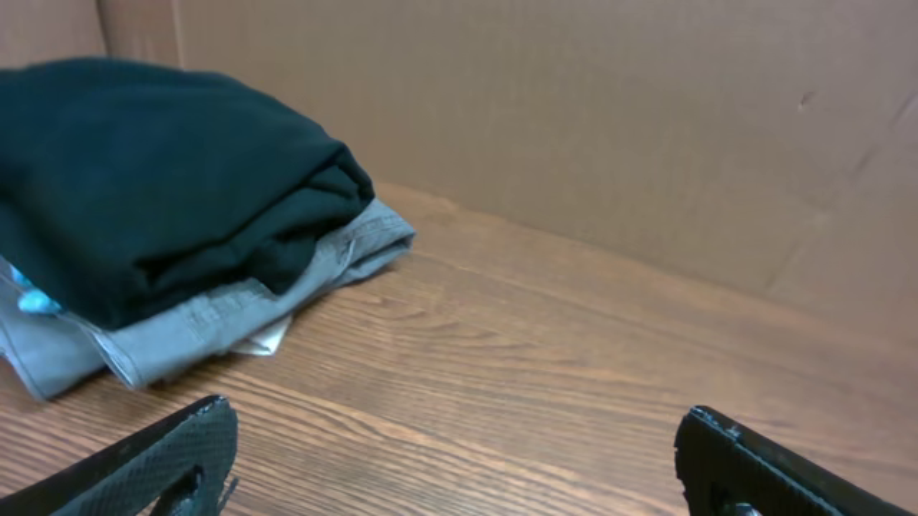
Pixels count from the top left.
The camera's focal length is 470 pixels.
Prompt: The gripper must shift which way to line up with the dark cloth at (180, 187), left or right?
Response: Left, no doubt.

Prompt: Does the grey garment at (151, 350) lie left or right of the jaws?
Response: I'd say left.

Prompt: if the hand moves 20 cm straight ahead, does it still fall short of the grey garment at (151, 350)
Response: Nope.

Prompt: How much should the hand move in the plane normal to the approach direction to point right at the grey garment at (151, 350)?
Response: It's 15.7 cm left and 7.2 cm down in the gripper's frame.

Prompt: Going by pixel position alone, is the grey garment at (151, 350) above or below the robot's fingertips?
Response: The grey garment at (151, 350) appears above the robot's fingertips in the photo.

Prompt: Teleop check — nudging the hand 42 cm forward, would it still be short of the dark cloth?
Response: Nope.

